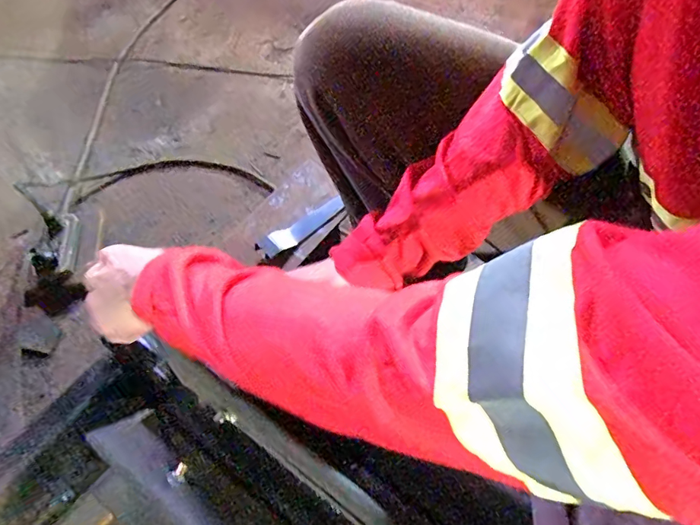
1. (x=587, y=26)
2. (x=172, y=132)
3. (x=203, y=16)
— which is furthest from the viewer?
(x=203, y=16)

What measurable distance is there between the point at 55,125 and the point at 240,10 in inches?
23.47

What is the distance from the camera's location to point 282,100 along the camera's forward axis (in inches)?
40.81

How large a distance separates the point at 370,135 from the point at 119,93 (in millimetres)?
849

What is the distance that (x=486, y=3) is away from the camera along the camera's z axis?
1.186m

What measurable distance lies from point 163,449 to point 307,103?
12.95 inches

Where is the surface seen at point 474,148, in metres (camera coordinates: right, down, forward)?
(0.097, -0.088, 0.357)

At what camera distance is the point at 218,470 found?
1.258 ft

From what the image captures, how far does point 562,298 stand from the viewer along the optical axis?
141 millimetres

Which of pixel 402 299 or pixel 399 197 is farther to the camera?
pixel 399 197

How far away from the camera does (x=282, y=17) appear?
1.457 metres

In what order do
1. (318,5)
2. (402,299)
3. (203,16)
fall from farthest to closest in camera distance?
(318,5) > (203,16) > (402,299)

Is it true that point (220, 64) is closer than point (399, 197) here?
No

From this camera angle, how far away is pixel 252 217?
0.587m

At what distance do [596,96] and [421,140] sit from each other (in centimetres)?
19.5

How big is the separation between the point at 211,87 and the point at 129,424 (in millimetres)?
890

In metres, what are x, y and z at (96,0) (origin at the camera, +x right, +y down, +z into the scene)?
(-0.703, -0.727, 1.290)

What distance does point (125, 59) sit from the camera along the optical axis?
113.7 cm

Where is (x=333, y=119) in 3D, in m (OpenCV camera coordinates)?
(-0.016, -0.140, 0.451)

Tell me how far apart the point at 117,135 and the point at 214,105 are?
21.6 cm

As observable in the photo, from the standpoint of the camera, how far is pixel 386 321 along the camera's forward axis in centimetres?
18.9

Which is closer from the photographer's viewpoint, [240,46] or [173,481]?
[173,481]

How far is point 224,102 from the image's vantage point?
3.440 ft
